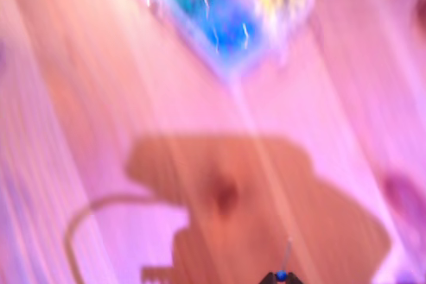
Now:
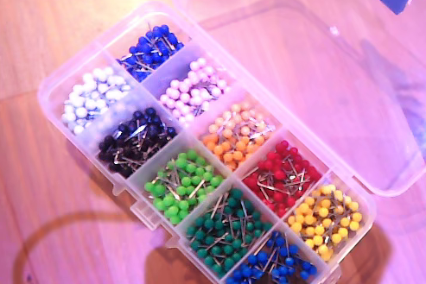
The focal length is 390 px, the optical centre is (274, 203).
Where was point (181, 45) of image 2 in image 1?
out of view
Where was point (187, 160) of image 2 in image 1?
out of view
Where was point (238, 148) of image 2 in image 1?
out of view
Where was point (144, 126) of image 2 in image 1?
out of view
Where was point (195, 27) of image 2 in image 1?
out of view
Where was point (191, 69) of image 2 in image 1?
out of view
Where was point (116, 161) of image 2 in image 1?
out of view
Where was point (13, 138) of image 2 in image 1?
out of view
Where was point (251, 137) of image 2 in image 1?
out of view
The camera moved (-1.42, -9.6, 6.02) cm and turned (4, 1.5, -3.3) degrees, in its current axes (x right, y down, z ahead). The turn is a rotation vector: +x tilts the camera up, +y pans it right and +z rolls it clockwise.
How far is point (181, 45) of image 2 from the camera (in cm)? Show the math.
In image 1: out of view, so can't triangulate
Depth by eye: about 16.5 cm
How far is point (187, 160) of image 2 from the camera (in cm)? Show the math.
In image 1: out of view, so can't triangulate
Depth by eye: about 15.5 cm
